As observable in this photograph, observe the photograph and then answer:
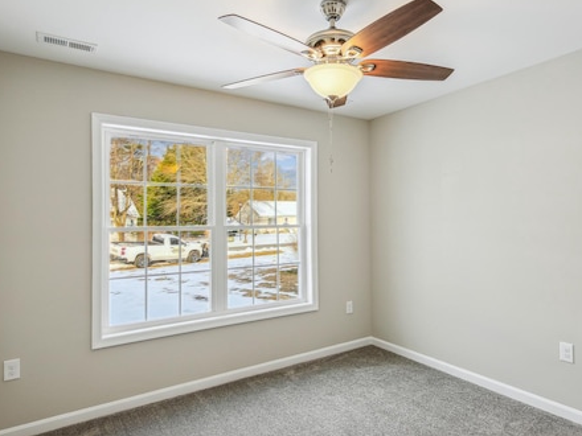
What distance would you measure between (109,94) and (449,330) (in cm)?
348

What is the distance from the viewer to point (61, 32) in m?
2.43

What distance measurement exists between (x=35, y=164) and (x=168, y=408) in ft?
6.56

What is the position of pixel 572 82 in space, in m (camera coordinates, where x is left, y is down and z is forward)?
(-1.96, -0.95, 2.76)

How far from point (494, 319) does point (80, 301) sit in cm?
320

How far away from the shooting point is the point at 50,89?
9.36 feet

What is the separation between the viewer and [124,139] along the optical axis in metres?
3.25

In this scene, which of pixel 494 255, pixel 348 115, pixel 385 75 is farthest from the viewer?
pixel 348 115

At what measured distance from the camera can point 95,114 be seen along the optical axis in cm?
300

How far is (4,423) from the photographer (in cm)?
273

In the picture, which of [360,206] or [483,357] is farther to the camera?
[360,206]

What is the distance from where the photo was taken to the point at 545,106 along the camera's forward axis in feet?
9.59

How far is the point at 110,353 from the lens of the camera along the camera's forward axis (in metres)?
3.09

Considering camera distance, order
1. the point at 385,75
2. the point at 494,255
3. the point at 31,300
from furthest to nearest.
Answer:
1. the point at 494,255
2. the point at 31,300
3. the point at 385,75

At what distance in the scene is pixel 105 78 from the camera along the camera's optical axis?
3.05m

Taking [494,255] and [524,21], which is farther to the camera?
[494,255]

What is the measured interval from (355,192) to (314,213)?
60 cm

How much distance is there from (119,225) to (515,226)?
311cm

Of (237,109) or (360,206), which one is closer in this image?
(237,109)

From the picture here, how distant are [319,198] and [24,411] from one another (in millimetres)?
2901

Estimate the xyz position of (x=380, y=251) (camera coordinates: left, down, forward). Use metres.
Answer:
(-0.98, 0.36, 4.45)

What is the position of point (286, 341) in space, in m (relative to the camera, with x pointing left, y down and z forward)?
(0.04, 1.18, 3.96)

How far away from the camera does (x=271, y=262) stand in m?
4.05
